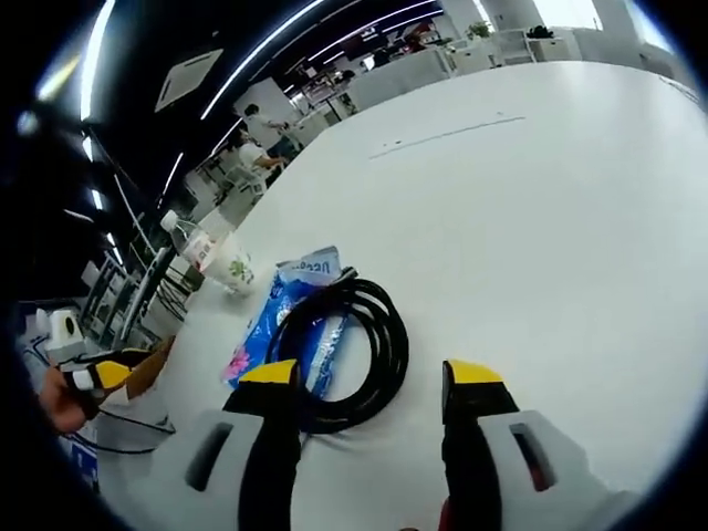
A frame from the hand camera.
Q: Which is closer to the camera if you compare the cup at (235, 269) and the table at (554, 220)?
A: the table
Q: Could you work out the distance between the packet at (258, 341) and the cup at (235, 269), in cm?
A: 12.7 cm
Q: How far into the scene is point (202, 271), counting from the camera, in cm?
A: 26.3 cm
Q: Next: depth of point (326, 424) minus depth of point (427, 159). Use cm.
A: -18.0 cm
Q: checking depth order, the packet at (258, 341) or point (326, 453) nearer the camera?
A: point (326, 453)
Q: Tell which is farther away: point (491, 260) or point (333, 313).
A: point (333, 313)
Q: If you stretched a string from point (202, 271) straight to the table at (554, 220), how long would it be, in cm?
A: 39.3 cm
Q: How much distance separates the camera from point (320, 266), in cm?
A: 22.9 cm
